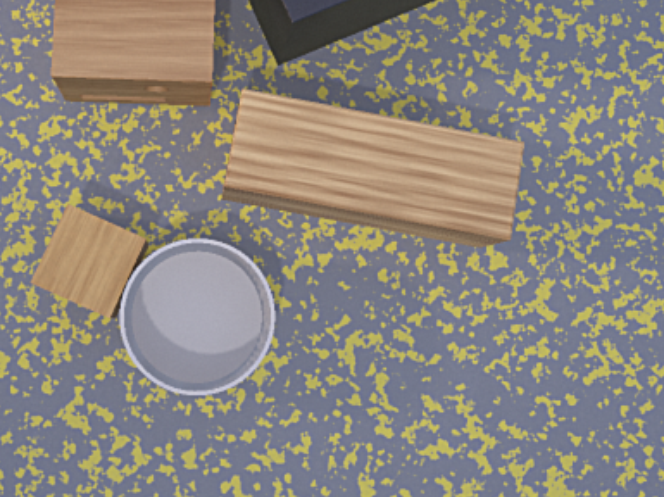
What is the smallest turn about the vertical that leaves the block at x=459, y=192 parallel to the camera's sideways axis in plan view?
10 deg.
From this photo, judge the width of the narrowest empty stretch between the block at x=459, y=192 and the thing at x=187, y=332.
23 millimeters.
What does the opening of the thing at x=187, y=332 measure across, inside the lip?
64 millimeters.
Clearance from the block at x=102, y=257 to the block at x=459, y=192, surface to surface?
40 millimeters.
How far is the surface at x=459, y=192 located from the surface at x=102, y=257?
159 millimeters.
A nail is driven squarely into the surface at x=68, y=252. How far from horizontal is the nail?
90 deg.
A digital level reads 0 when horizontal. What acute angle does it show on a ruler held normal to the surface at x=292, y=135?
90 deg.
